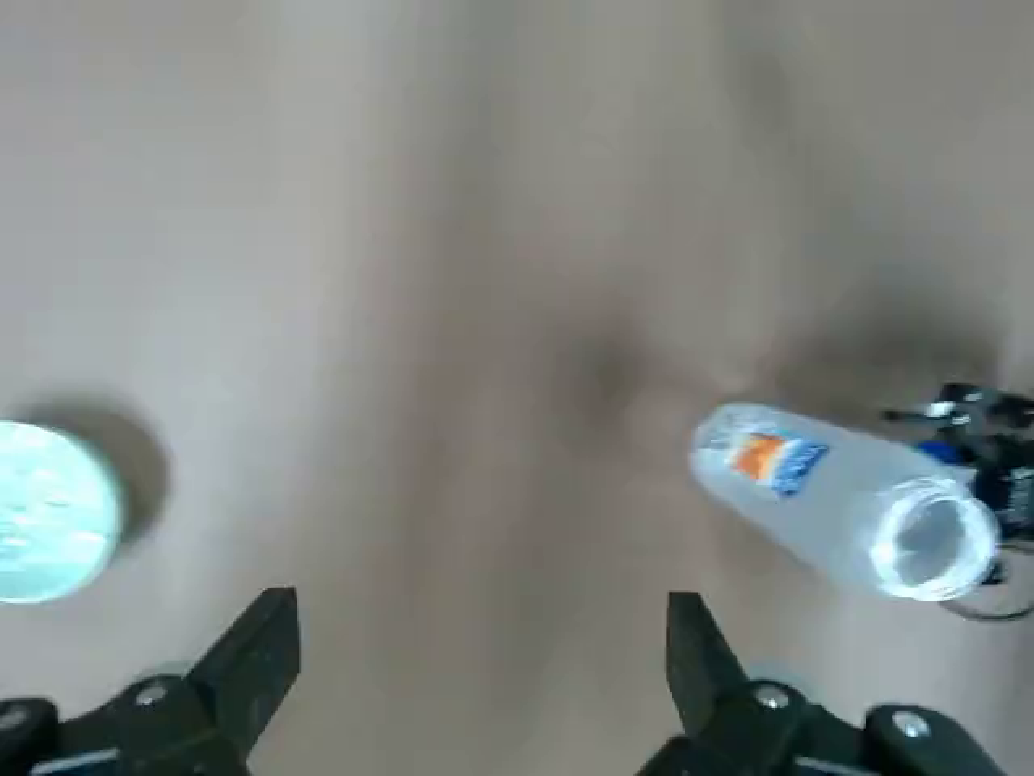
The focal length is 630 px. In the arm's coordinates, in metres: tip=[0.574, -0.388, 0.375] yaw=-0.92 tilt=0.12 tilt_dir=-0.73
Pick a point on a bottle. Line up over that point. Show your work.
Bottle: at (860, 505)
Spot straight below the gripper: (464, 411)
Offset right in the image ≈ 0.211 m
Offset up in the image ≈ -0.029 m
Image right, in the arm's axes = (cos(yaw), sin(yaw)) = (cos(-0.92), sin(-0.92)) = (0.606, -0.796)
Image up, in the arm's axes = (-sin(yaw), cos(yaw)) = (0.796, 0.606)
Move = offset right × image right + offset up × image up = 0.211 × (0.606, -0.796) + (-0.029) × (0.796, 0.606) = (0.105, -0.186) m
Goal = tip + move = (0.574, -0.388) + (0.105, -0.186) = (0.679, -0.574) m
Distance to move = √(0.105² + (-0.186)²) = 0.214 m
Lined up before moving (within 0.02 m)? 0.214 ≥ 0.02, so no
